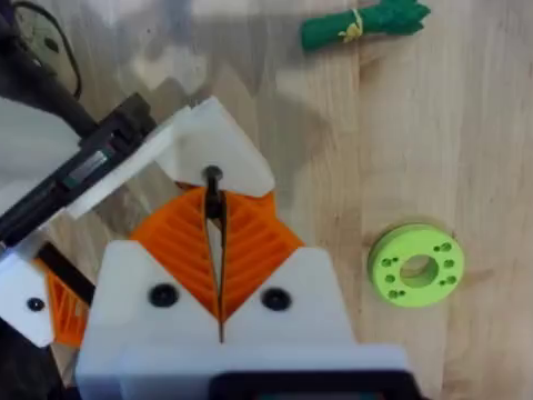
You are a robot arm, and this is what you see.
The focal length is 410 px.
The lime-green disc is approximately 4 inches in width.
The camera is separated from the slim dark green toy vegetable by 13 inches.
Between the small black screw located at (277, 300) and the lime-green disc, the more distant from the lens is the lime-green disc.
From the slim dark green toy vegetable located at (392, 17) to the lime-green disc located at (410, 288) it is 10 inches.
